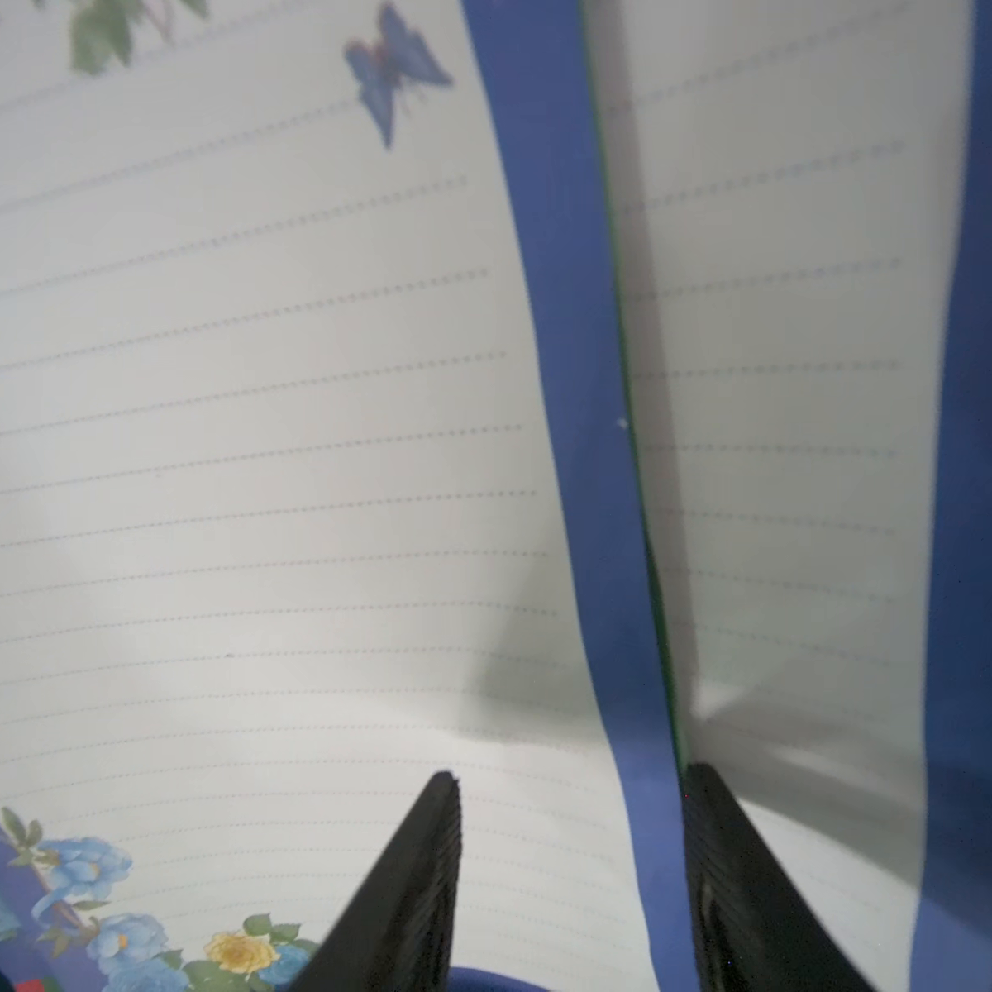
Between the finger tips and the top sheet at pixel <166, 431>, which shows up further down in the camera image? the finger tips
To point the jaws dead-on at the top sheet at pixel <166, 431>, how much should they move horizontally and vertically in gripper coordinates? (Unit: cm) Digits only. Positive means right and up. [-6.4, 5.6]
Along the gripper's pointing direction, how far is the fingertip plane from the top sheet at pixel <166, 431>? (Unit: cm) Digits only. 1.9
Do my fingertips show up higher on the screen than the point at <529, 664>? no
